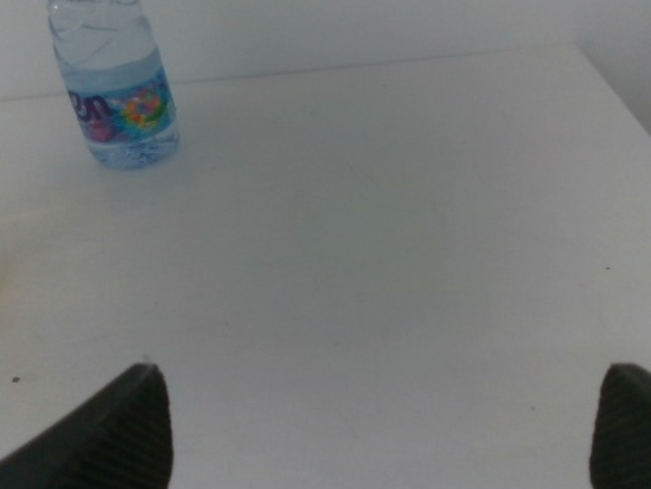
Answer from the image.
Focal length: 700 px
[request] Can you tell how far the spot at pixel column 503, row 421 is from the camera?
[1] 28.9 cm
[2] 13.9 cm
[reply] [1]
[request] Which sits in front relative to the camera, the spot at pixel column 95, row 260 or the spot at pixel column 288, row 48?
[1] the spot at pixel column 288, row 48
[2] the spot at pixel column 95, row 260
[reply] [2]
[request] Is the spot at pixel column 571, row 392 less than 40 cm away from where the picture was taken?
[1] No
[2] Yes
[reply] [2]
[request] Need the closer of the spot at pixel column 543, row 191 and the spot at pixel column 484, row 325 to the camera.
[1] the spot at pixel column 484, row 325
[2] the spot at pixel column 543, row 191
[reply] [1]
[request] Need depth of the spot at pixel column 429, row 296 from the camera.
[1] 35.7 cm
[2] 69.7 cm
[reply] [1]
